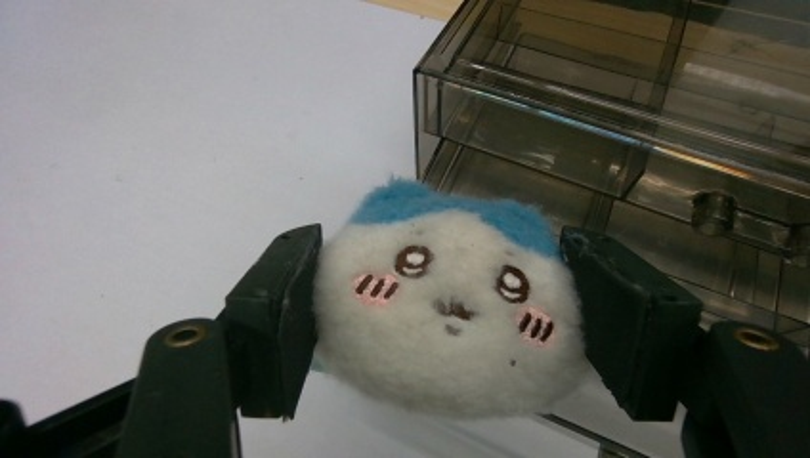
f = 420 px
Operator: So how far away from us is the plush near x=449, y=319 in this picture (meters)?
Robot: 0.072 meters
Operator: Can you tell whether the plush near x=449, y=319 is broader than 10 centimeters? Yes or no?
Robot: no
